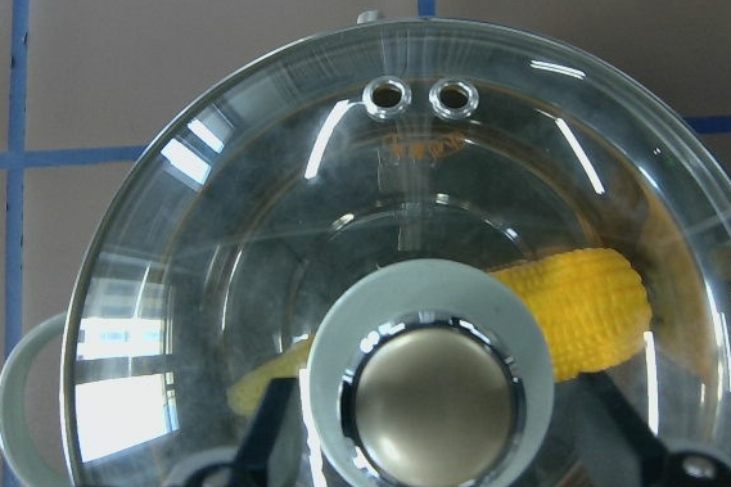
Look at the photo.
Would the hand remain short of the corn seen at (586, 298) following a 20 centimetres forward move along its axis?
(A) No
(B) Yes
A
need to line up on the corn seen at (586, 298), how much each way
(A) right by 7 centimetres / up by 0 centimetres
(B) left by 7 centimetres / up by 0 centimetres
A
